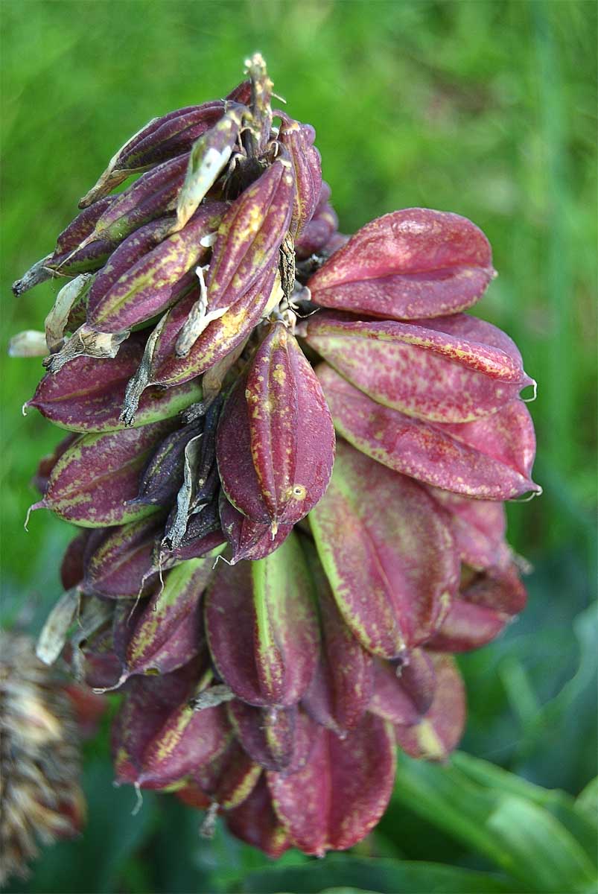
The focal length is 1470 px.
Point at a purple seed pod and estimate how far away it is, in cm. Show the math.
Location: (276, 435)
Endpoints: (272, 533), (281, 322)
Apparent size = √((281 − 272)² + (533 − 322)²) = 211 px
Actual size ≈ 3.0 cm
Distance from the camera = focal length × actual size ÷ apparent size = 1470 × 3.0 ÷ 211 = 20.9 cm
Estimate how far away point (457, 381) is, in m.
0.230
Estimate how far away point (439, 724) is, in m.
0.276
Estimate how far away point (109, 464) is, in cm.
22.8
